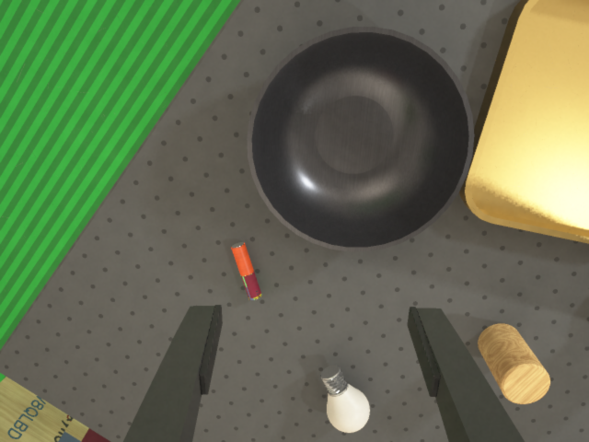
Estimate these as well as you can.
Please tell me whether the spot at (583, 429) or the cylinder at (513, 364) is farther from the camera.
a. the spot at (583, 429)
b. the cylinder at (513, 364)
a.
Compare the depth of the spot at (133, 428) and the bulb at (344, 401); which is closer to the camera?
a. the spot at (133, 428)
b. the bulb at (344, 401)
a.
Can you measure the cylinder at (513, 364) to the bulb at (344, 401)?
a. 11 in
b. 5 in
b.
